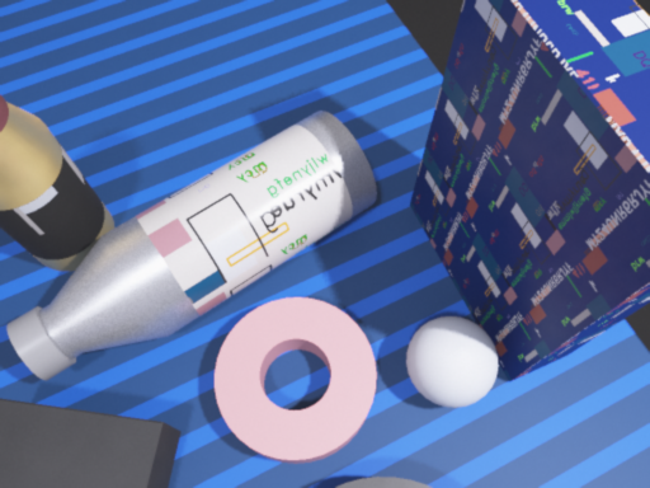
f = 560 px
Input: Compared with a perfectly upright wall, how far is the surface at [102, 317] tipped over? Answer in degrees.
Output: 46 degrees.
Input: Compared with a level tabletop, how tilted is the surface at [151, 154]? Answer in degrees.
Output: 0 degrees.
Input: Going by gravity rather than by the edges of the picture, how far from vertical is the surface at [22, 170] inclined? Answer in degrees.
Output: 22 degrees.
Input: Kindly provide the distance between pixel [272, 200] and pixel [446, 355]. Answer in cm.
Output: 10.0 cm.
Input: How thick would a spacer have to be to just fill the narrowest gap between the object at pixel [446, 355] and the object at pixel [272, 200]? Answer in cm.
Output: 6.3 cm.
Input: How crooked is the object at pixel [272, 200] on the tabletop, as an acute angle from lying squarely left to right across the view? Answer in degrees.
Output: 36 degrees.
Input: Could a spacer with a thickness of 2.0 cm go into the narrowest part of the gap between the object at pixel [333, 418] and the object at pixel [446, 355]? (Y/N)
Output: N.
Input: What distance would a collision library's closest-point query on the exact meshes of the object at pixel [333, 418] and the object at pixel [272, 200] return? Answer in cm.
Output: 1.2 cm.
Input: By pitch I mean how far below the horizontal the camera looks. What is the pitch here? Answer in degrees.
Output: 65 degrees.
